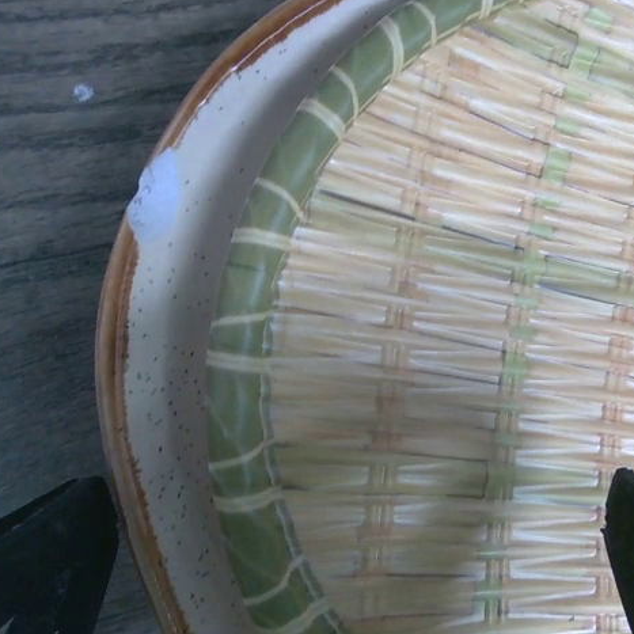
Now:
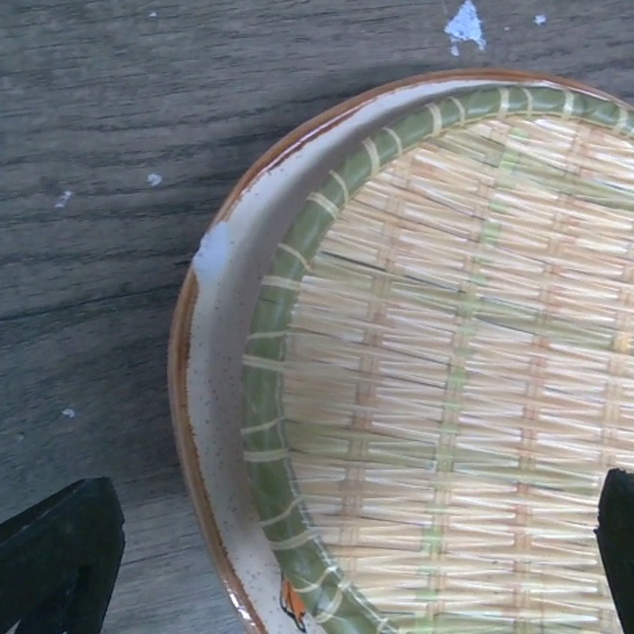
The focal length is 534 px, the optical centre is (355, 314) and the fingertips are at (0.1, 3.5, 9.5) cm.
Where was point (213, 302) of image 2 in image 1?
[163, 271]
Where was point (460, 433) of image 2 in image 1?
[520, 445]
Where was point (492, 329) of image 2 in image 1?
[560, 299]
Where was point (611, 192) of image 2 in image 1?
out of view
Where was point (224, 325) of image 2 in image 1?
[181, 305]
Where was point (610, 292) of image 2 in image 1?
out of view
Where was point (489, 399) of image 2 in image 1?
[558, 397]
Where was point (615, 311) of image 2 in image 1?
out of view
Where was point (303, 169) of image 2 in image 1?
[288, 69]
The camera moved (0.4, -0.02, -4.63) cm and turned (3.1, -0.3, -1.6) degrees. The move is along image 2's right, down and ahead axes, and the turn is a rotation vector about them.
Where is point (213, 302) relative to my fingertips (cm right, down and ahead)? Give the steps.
Same point in image 1: (163, 271)
Lens distortion: small
Corrected for the turn = (163, 271) rotated by (-3.1, 0.3, 1.6) degrees = (168, 295)
Disparity in x = 168 - 213 = -45 px
Pixels from centre = 168 - 355 = -187 px
Depth = (focal length · move right - pixels from centre · move ahead) / disparity = (534 · 0.4 - (-187) · (-4.63)) / (-45) = (213.6 - 865.81) / (-45) = -652.21 / (-45) = 14.5 cm
Right of the camera = (x - centre x) · depth / focal length = (213 - 355) · 14.5 / 534 = -3.9 cm
Down from the camera = (y - centre y) · depth / focal length = (302 - 314) · 14.5 / 534 = -0.3 cm
Offset = (right, down, depth) - fingertips = (-3.9, -0.3, 14.5) - (0.1, 3.5, 9.5) = (-4.0, -3.8, 5.0) cm
Between the fingers? no
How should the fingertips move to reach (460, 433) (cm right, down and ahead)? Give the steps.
Same point in image 1: (520, 445)
Lens distortion: small
Corrected for the turn = (520, 445) rotated by (-3.1, 0.3, 1.6) degrees = (521, 481)
Disparity in x = 521 - 460 = 61 px
Pixels from centre = 521 - 355 = 166 px
Depth = (focal length · move right - pixels from centre · move ahead) / disparity = (534 · 0.4 - 166 · (-4.63)) / 61 = (213.6 - (-768.58)) / 61 = 982.18 / 61 = 16.1 cm
Right of the camera = (x - centre x) · depth / focal length = (460 - 355) · 16.1 / 534 = 3.2 cm
Down from the camera = (y - centre y) · depth / focal length = (433 - 314) · 16.1 / 534 = 3.6 cm
Offset = (right, down, depth) - fingertips = (3.2, 3.6, 16.1) - (0.1, 3.5, 9.5) = (3.1, 0.1, 6.6) cm
Between the fingers? no
